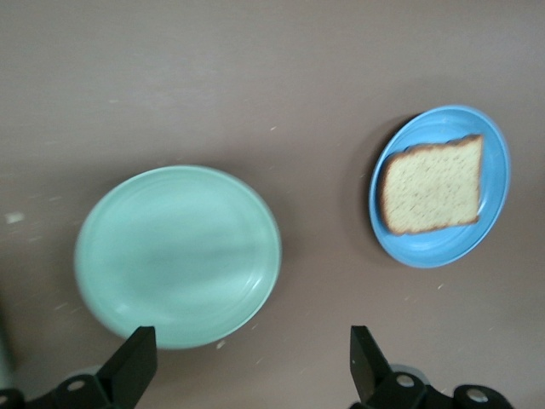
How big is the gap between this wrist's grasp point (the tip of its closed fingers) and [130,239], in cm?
22.4

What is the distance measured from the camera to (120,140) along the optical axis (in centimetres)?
32.1

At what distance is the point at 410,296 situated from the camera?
0.46 meters

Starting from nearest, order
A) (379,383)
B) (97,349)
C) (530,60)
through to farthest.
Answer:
(379,383) → (97,349) → (530,60)

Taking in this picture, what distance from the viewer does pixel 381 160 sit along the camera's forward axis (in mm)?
373

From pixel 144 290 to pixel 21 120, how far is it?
7.84 inches

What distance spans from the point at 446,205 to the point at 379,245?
3.81 inches

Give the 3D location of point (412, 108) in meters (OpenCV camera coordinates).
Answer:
(0.165, -0.119, 0.393)

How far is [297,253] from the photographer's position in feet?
1.31

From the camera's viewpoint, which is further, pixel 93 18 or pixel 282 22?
pixel 282 22

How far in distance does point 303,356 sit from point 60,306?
11.71 inches

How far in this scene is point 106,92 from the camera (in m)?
0.31

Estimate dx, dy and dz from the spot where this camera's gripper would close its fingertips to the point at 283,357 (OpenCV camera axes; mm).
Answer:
(22, 134, 269)

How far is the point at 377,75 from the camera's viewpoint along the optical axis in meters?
0.37

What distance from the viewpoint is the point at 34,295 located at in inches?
13.21

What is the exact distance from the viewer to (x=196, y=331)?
1.227 ft

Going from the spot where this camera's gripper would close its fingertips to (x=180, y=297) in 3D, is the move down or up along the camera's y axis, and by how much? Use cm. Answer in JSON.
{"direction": "down", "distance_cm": 3.8}

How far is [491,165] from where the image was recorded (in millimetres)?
424

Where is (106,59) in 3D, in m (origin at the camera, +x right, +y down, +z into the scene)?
(-0.156, -0.137, 0.302)

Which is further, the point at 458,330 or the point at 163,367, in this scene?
the point at 458,330

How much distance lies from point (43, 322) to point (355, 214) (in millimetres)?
367

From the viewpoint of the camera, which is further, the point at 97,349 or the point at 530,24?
the point at 530,24

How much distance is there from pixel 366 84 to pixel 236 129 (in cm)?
15.7

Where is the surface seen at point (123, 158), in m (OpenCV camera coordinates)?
(-0.150, -0.049, 0.326)

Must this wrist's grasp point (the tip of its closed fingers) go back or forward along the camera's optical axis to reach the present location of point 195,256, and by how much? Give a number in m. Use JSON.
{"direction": "forward", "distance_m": 0.196}

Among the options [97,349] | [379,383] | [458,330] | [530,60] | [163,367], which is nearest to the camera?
[379,383]

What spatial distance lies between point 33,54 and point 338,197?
1.087 ft
